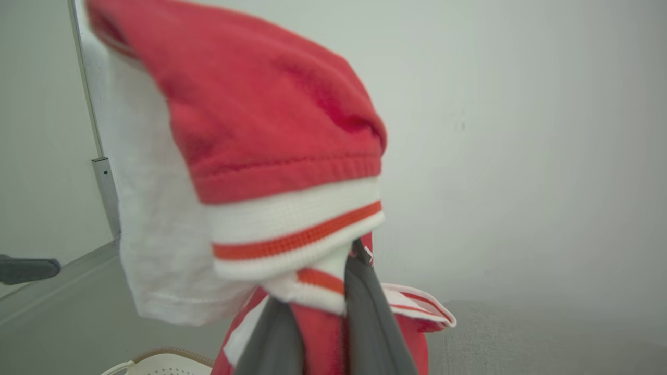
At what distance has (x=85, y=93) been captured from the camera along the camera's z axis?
2.177 ft

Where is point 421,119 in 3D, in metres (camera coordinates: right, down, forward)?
(0.190, -0.191, 0.542)

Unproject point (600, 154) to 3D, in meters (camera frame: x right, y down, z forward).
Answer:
(0.484, -0.097, 0.434)

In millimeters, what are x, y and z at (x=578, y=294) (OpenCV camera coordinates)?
(536, 187, 525)

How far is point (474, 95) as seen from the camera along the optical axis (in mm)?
487

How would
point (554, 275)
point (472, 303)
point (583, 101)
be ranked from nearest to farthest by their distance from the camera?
point (583, 101)
point (554, 275)
point (472, 303)

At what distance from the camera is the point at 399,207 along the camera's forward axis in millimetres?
629

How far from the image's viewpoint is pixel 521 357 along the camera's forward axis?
1.046 feet

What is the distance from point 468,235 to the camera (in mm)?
583

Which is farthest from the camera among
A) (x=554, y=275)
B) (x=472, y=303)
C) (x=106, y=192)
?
(x=106, y=192)

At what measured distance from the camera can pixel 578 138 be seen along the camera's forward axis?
441 mm

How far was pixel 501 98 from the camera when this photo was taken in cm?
47.0

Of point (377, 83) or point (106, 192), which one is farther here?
point (106, 192)

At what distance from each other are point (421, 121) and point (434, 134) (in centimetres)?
3.9

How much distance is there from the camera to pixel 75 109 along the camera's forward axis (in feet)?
2.144

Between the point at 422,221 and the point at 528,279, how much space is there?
0.873 feet

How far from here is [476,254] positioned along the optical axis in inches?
23.23

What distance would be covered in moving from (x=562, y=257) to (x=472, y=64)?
0.438 meters

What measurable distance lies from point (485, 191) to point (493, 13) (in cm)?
33.1

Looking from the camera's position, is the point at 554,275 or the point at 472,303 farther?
the point at 472,303

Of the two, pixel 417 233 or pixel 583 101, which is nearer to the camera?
pixel 583 101

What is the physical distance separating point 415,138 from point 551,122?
245 millimetres

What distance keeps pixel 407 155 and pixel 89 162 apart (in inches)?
34.65
